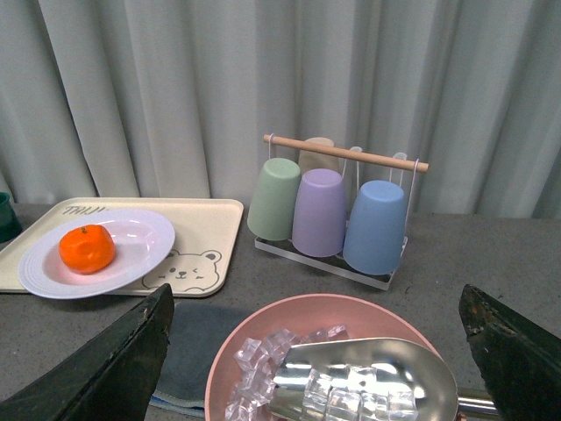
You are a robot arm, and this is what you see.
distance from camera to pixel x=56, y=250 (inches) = 21.7
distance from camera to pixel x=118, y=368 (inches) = 2.8
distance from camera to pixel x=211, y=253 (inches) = 22.8
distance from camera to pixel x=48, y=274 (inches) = 19.8
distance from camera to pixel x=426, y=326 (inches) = 17.7
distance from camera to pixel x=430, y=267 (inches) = 21.7
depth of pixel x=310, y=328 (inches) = 14.3
